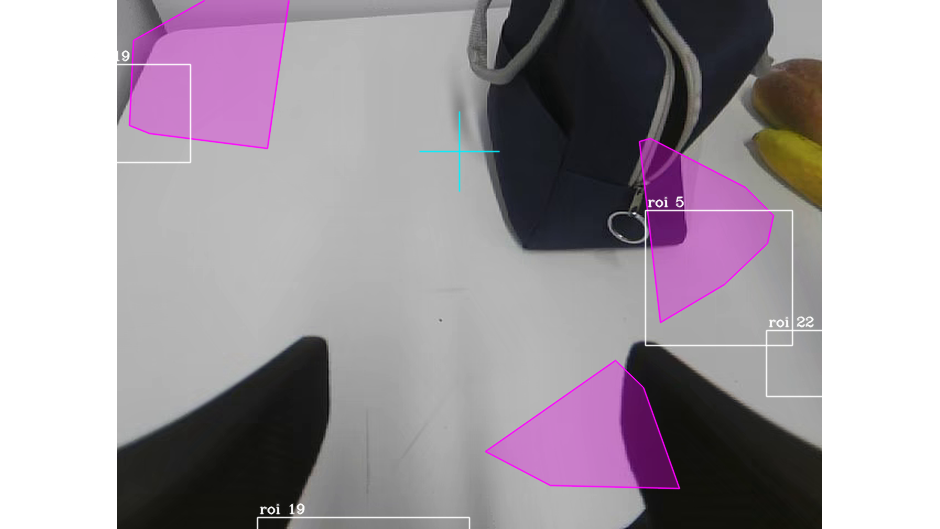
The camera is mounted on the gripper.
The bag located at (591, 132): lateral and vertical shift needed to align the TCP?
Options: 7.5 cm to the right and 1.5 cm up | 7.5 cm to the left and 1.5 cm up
7.5 cm to the right and 1.5 cm up
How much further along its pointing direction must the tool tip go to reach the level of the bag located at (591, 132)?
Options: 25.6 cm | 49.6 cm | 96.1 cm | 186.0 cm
25.6 cm
